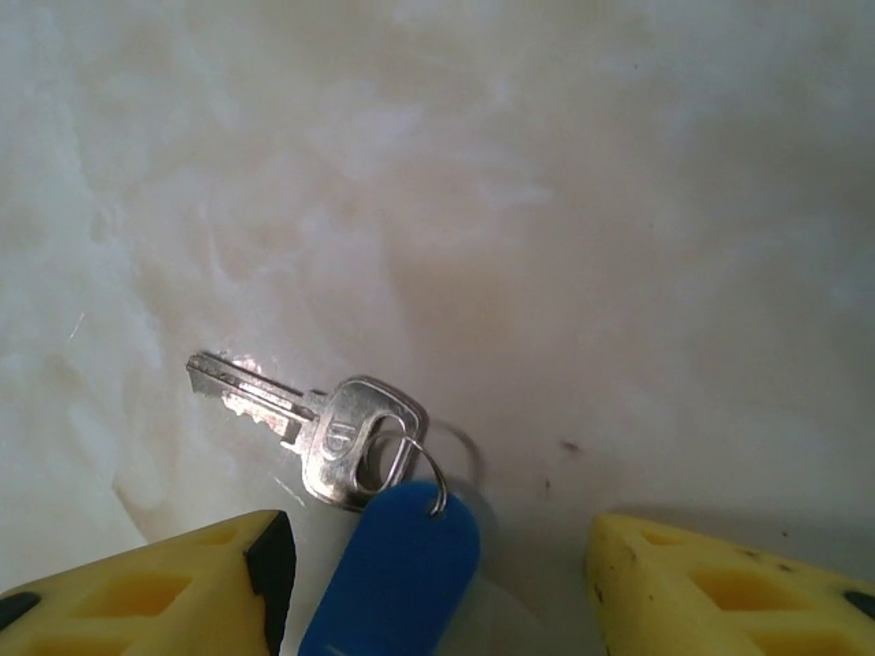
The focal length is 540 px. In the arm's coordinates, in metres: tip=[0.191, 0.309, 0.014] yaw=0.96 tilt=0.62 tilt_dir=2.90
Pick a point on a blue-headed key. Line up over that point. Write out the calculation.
Blue-headed key: pixel (408, 563)
Spot straight below the gripper: (441, 536)
Offset right in the picture ≈ -0.006 m
Offset up in the picture ≈ -0.005 m
Picture right, in the arm's axes = (cos(yaw), sin(yaw)) = (cos(0.96), sin(0.96)) = (0.574, 0.819)
Picture up, in the arm's axes = (-sin(yaw), cos(yaw)) = (-0.819, 0.574)
Move = offset right × picture right + offset up × picture up = -0.006 × (0.574, 0.819) + (-0.005) × (-0.819, 0.574) = (0.001, -0.008) m
Goal = tip + move = (0.191, 0.309) + (0.001, -0.008) = (0.192, 0.301) m
Length of the move = √(0.001² + (-0.008)²) = 0.008 m
Lined up before the move (within 0.02 m)? 0.008 < 0.02, so yes
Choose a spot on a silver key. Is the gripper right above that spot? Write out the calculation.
Silver key: pixel (326, 429)
Spot straight below the gripper: (441, 536)
Offset right in the picture ≈ -0.024 m
Offset up in the picture ≈ 0.017 m
Picture right, in the arm's axes = (cos(yaw), sin(yaw)) = (cos(0.96), sin(0.96)) = (0.574, 0.819)
Picture up, in the arm's axes = (-sin(yaw), cos(yaw)) = (-0.819, 0.574)
Move = offset right × picture right + offset up × picture up = -0.024 × (0.574, 0.819) + 0.017 × (-0.819, 0.574) = (-0.028, -0.010) m
Goal = tip + move = (0.191, 0.309) + (-0.028, -0.010) = (0.163, 0.299) m
Length of the move = √((-0.028)² + (-0.010)²) = 0.030 m
Lined up (within 0.02 m)? 0.030 ≥ 0.02, so no
